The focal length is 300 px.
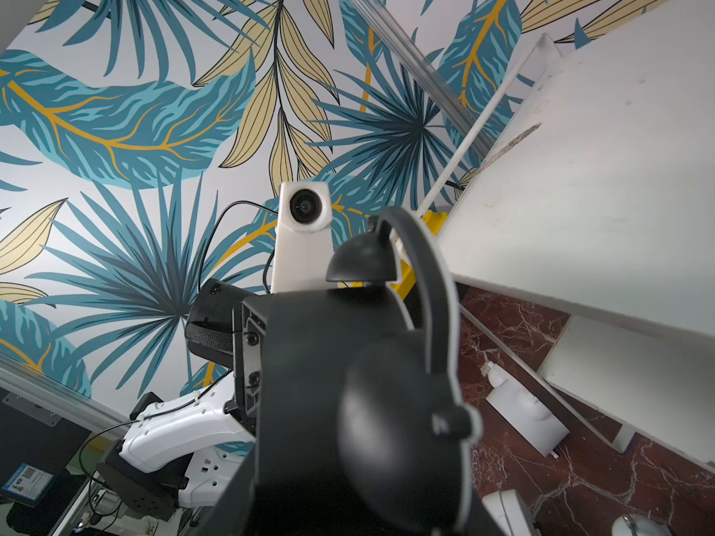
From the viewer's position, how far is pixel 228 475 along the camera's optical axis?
0.232ft

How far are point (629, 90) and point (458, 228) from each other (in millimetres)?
112

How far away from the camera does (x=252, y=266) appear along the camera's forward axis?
2.212 ft

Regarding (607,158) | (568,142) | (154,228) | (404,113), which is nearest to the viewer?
(607,158)

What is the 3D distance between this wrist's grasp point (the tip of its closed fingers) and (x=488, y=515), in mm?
43

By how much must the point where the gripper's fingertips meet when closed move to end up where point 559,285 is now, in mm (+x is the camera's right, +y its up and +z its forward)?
(91, 42, 40)

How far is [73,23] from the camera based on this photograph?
20.15 inches

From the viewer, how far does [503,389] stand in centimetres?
39.8

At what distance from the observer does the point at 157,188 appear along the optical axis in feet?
1.93

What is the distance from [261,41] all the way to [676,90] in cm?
69.5

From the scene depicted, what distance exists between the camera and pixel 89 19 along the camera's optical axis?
0.52 m

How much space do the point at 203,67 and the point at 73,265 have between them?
446 mm

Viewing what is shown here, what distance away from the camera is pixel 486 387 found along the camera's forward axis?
522mm

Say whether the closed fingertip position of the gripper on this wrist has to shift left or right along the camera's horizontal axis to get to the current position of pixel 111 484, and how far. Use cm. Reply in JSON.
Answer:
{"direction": "left", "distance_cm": 29.5}

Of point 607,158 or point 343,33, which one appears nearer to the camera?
point 607,158

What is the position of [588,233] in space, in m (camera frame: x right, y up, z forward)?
(0.103, 0.014, 0.139)

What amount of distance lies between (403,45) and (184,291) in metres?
0.72

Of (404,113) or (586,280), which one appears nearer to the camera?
(586,280)

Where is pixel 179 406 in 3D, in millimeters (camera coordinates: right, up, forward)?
(-217, -157, 360)

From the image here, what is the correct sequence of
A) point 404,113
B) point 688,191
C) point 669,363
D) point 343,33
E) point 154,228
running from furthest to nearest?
point 404,113, point 343,33, point 154,228, point 669,363, point 688,191

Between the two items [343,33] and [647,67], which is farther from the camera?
[343,33]

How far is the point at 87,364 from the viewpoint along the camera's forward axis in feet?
1.95

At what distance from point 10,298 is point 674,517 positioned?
3.256 ft

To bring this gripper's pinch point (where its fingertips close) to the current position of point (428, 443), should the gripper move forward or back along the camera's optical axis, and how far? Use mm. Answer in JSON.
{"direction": "back", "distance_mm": 35}

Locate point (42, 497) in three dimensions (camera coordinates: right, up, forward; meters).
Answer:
(-0.683, -0.464, 0.630)

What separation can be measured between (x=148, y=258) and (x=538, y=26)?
32.78 inches

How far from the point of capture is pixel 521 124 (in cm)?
23.7
